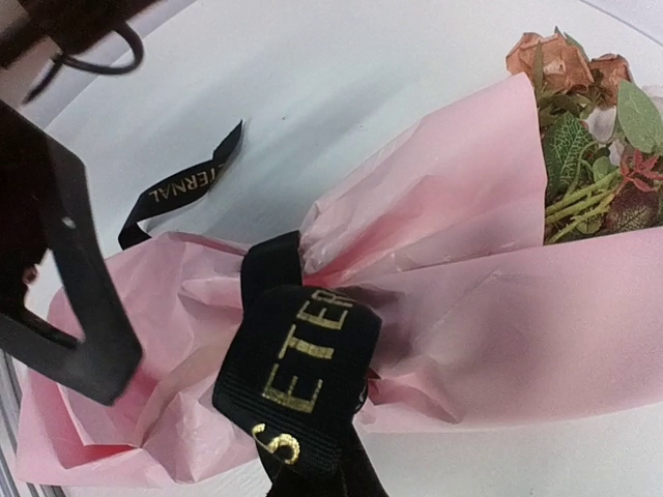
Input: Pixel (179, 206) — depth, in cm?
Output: 24.2 cm.
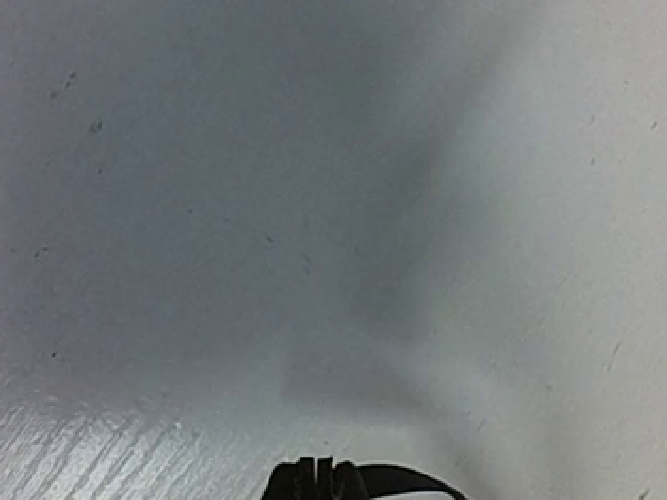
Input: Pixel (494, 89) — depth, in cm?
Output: 14.7 cm.
